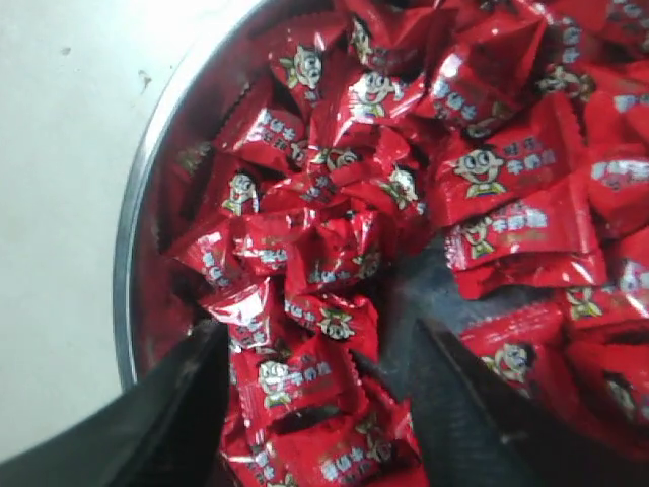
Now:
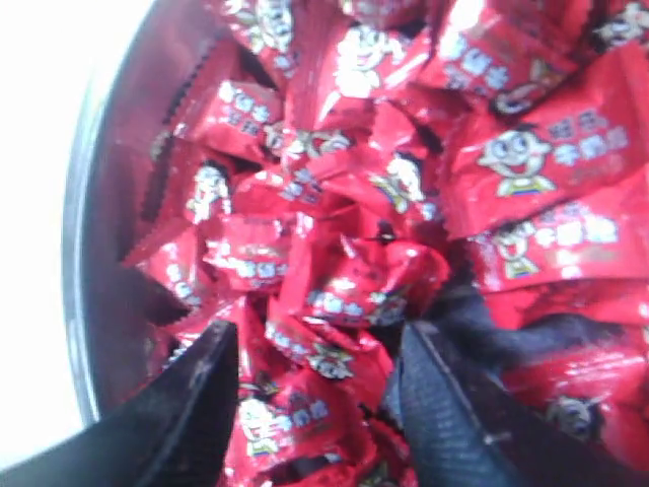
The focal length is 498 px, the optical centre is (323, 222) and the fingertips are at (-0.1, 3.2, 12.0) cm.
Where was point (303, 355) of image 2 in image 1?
[314, 321]
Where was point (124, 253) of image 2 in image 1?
[166, 245]
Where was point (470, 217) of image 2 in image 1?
[447, 212]
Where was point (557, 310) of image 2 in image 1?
[507, 282]
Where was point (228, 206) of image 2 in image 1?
[257, 205]
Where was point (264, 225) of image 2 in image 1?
[279, 220]
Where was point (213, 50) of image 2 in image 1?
[255, 84]
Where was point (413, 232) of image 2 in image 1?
[407, 224]
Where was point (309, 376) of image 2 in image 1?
[316, 343]
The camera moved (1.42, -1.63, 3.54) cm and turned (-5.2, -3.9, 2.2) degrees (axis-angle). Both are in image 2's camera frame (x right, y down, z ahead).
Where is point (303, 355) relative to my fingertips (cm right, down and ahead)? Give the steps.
In image 1: (314, 321)
Lens distortion: small
With the camera's turn undone = (314, 321) rotated by (5.2, 3.9, -2.2) degrees = (351, 274)
Parallax in y = 274 − 355 = -81 px
Pixels from centre = 274 − 222 = 52 px
Depth = (focal length × move down − pixels from centre × move ahead) ÷ parallax = (498 × (-1.63) − 52 × 3.54) ÷ (-81) = (-811.74 − 184.08) ÷ (-81) = -995.82 ÷ (-81) = 12.3 cm
Right of the camera = (x − centre x) × depth ÷ focal length = (303 − 323) × 12.3 ÷ 498 = -0.5 cm
Down from the camera = (y − centre y) × depth ÷ focal length = (355 − 222) × 12.3 ÷ 498 = 3.3 cm
From the fingertips = (right, down, depth) − fingertips = (-0.5, 3.3, 12.3) − (-0.1, 3.2, 12.0) = (-0.4, 0.1, 0.3) cm
If I closed now, would that point be between the fingertips? yes
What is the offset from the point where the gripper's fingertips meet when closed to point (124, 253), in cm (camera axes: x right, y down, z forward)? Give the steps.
In image 1: (166, 245)
Lens distortion: small
With the camera's turn undone = (166, 245) rotated by (5.2, 3.9, -2.2) degrees = (203, 205)
Parallax in x = 203 − 124 = 79 px
Pixels from centre = 203 − 323 = -120 px
Depth = (focal length × move right − pixels from centre × move ahead) ÷ parallax = (498 × 1.42 − (-120) × 3.54) ÷ 79 = (707.16 − (-424.8)) ÷ 79 = 1131.96 ÷ 79 = 14.3 cm
Right of the camera = (x − centre x) × depth ÷ focal length = (124 − 323) × 14.3 ÷ 498 = -5.7 cm
Down from the camera = (y − centre y) × depth ÷ focal length = (253 − 222) × 14.3 ÷ 498 = 0.9 cm
From the fingertips = (right, down, depth) − fingertips = (-5.7, 0.9, 14.3) − (-0.1, 3.2, 12.0) = (-5.6, -2.3, 2.3) cm
If I closed now, would that point be between the fingertips? no
